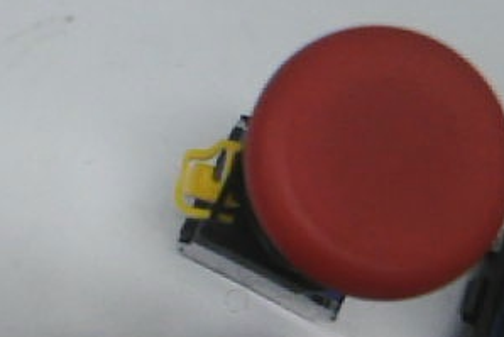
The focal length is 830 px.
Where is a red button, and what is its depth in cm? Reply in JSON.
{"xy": [379, 153], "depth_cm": 11.3}
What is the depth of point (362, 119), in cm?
11.4
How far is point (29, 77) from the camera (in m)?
0.186
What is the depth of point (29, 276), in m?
0.181
